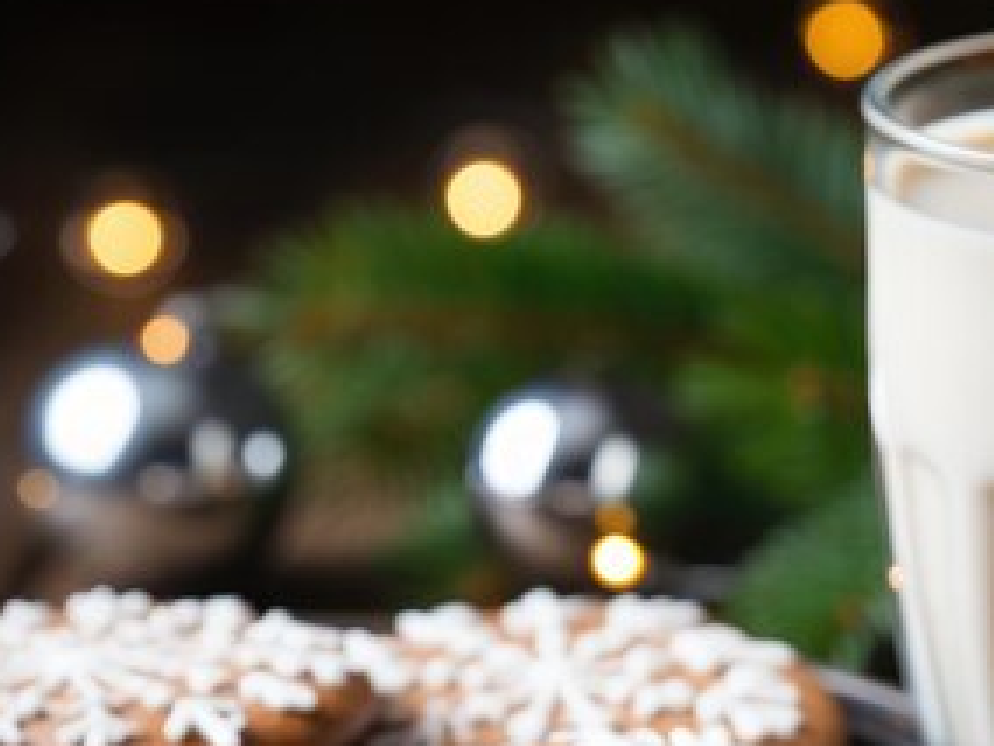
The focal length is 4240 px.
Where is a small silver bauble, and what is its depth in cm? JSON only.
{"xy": [155, 460], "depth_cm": 67.9}
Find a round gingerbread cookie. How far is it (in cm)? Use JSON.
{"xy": [71, 709], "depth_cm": 51.2}
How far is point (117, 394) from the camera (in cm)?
68.5
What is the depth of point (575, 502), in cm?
67.3
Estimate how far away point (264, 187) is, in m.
0.93
